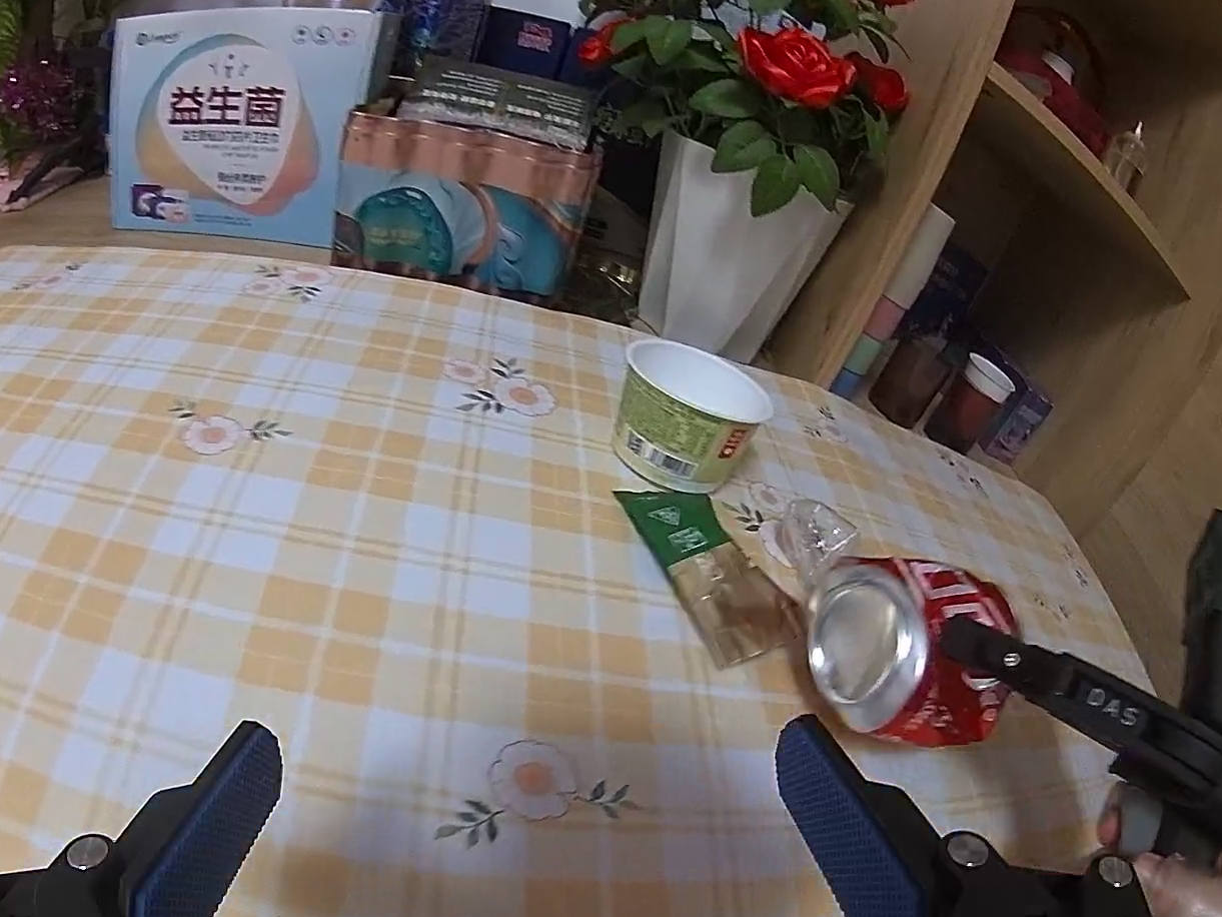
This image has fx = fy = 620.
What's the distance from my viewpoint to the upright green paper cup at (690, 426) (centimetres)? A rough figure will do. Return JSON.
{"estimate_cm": 29}

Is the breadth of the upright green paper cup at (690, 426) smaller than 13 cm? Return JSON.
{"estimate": true}

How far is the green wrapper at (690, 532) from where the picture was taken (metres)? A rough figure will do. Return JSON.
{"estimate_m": 0.28}

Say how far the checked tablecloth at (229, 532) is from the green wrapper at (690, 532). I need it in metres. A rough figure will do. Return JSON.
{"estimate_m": 0.21}

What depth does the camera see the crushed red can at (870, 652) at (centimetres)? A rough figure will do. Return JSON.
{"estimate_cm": 21}

